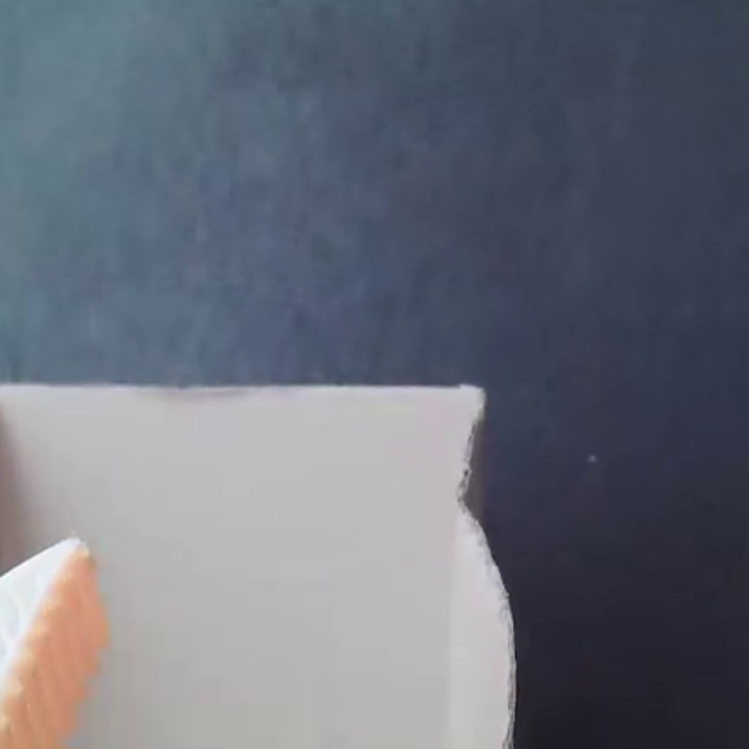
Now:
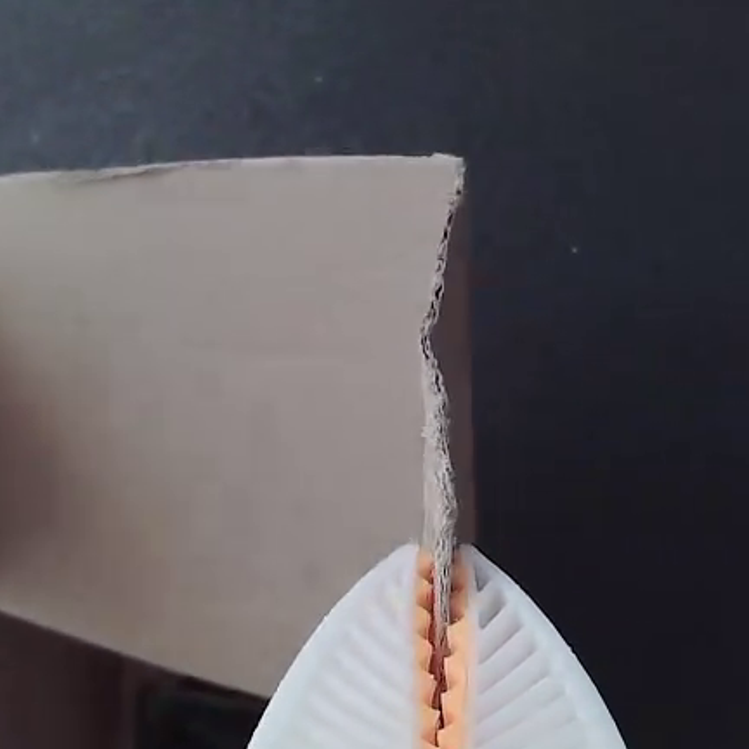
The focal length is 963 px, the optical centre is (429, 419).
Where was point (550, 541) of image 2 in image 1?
[572, 728]
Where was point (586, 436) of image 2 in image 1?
[607, 632]
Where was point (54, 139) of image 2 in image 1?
[114, 334]
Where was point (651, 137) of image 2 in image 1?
[670, 344]
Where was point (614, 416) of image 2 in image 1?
[633, 614]
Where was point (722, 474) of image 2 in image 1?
[732, 663]
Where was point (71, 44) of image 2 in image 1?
[129, 238]
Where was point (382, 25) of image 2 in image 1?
[420, 234]
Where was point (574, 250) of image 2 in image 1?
[598, 458]
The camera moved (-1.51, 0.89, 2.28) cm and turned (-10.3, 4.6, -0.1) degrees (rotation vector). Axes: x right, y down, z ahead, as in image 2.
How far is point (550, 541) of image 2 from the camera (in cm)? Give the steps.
Match in image 1: (572, 728)
Lens distortion: too large to triangulate
Depth by eye ≈ 29.1 cm
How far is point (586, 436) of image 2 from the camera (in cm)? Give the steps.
Match in image 1: (607, 632)
Lens distortion: too large to triangulate
Depth by eye ≈ 29.1 cm
